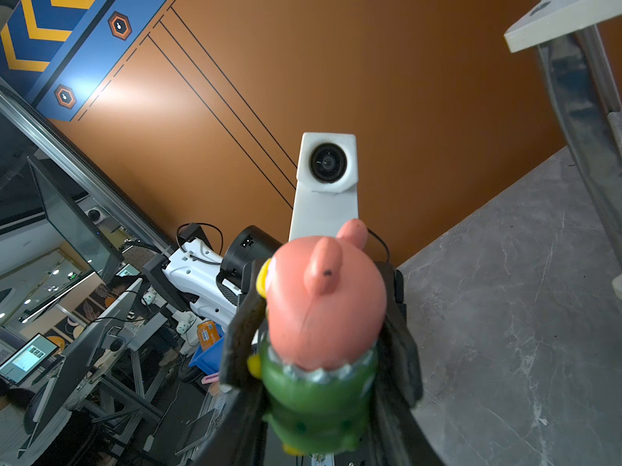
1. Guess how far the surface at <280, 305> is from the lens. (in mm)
71 mm
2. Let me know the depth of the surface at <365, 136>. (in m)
0.611 m
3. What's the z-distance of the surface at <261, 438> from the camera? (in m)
0.077 m
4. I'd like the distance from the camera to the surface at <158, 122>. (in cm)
60.6 cm
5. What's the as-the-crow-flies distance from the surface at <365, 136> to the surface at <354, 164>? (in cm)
49.8 cm
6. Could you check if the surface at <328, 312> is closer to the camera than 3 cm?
no
